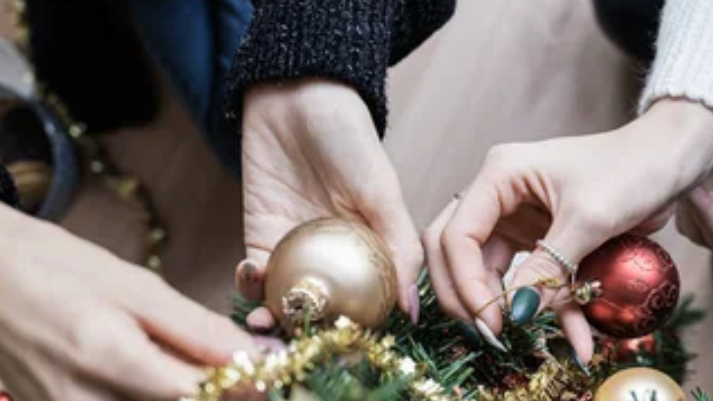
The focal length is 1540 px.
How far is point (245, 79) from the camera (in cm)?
87.9
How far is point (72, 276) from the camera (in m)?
0.730
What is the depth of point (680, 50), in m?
0.890
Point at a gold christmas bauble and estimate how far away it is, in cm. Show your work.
Pixel: (330, 276)
Edge pixels: (267, 276), (395, 274)
Span in the image = sqrt((395 - 267)^2 + (276 - 274)^2) = 128 px
True span ≈ 6.0 cm
Depth = focal length * true span / span in the image = 1540 * 6.0 / 128 = 72.2 cm
